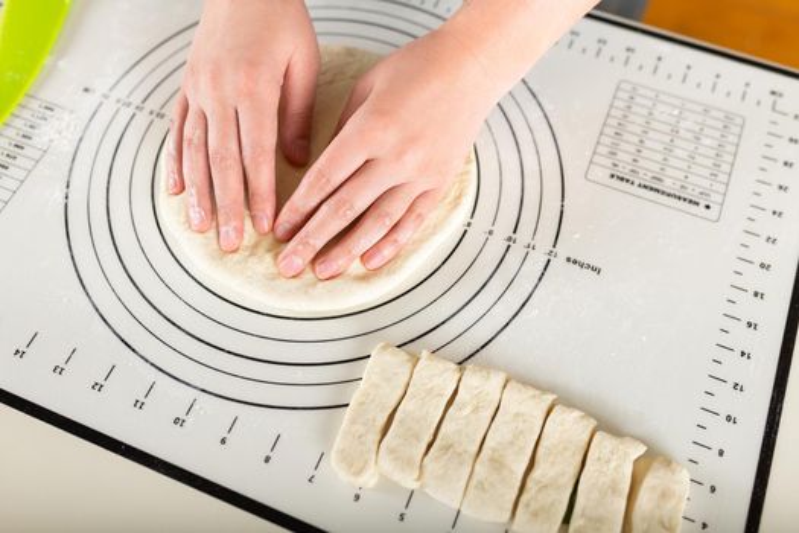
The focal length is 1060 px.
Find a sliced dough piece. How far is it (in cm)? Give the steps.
Pixel: (506, 453)
Edges: (481, 518), (531, 387)
Apparent size = √((531 - 481)² + (518 - 387)²) = 140 px
Physical size ≈ 7.6 cm
Distance = focal length × physical size / apparent size = 1060 × 7.6 / 140 = 57.5 cm
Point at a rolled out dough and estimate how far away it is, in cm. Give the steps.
Pixel: (265, 250)
Edges: (198, 277), (472, 156)
Apparent size = √((472 - 198)² + (277 - 156)²) = 300 px
Physical size ≈ 18.1 cm
Distance = focal length × physical size / apparent size = 1060 × 18.1 / 300 = 64.0 cm
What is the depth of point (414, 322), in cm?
63.2
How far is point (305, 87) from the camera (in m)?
0.671
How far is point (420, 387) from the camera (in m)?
0.591
